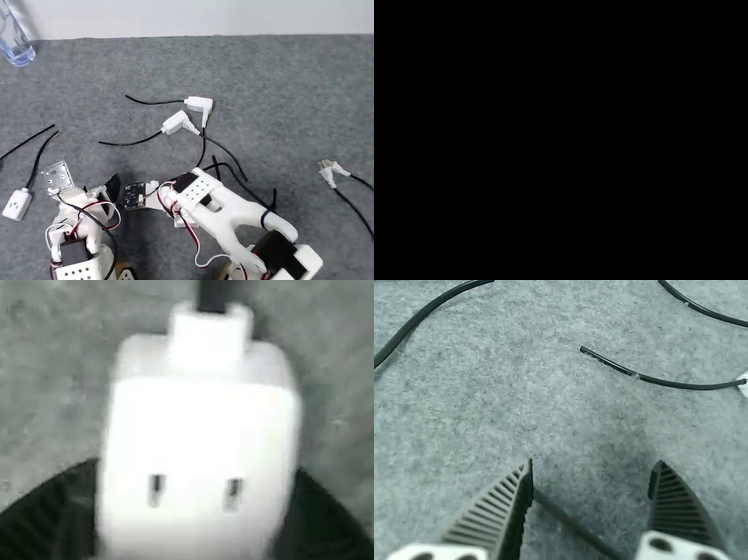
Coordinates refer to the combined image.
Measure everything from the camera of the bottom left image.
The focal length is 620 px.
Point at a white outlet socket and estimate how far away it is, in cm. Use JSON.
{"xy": [195, 451], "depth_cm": 9.8}
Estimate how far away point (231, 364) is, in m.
0.097
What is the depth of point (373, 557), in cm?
9.6
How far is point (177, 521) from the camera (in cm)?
10.3
